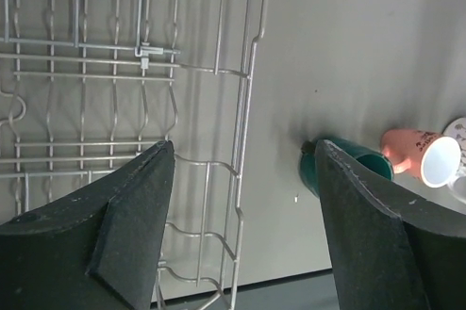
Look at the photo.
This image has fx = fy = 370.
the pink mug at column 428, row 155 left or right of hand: right
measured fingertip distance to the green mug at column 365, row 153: 323 millimeters
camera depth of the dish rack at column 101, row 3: 363 millimeters
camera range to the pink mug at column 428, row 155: 465 millimeters
